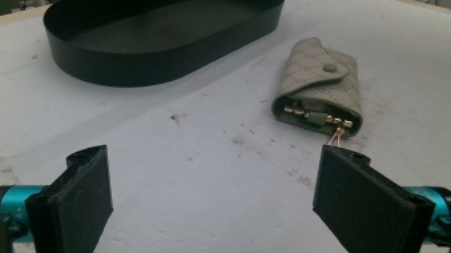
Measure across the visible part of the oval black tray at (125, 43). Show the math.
Real size ≈ 19.5 cm
Edges: (49, 43), (248, 43)
Apparent size = 248 - 49 = 199 px
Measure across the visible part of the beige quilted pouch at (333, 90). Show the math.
Real size ≈ 5.8 cm
Edges: (285, 75), (360, 99)
Apparent size = √((360 - 285)² + (99 - 75)²) = 79 px
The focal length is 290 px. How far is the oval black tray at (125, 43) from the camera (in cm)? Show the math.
Distance from the camera = focal length × real size / apparent size = 290 × 19.5 / 199 = 28.4 cm
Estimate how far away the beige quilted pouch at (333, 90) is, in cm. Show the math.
Distance from the camera = focal length × real size / apparent size = 290 × 5.8 / 79 = 21.3 cm
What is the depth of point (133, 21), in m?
0.335
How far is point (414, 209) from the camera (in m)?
0.064
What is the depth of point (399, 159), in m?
0.204
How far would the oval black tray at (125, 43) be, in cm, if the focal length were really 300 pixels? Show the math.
Distance from the camera = focal length × real size / apparent size = 300 × 19.5 / 199 = 29.4 cm
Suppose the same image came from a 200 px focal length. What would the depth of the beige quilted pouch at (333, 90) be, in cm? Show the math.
Distance from the camera = focal length × real size / apparent size = 200 × 5.8 / 79 = 14.7 cm
